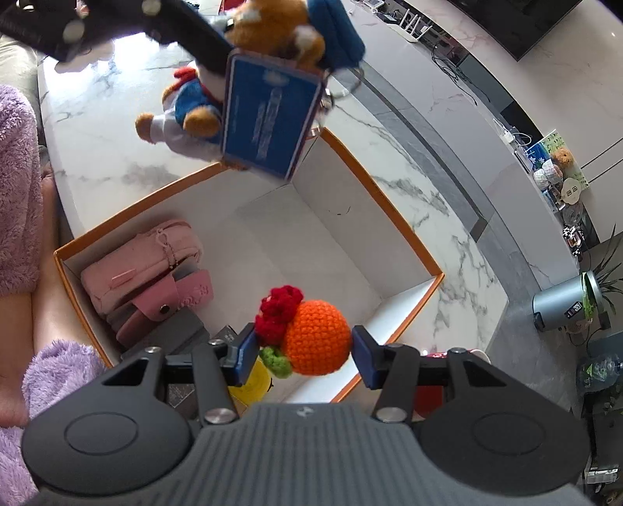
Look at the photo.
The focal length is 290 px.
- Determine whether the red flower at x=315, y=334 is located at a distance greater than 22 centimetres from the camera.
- no
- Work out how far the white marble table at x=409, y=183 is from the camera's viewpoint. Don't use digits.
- fifty-one centimetres
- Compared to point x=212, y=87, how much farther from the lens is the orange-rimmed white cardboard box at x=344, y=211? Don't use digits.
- twenty-six centimetres
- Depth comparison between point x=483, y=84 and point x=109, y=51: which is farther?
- point x=483, y=84
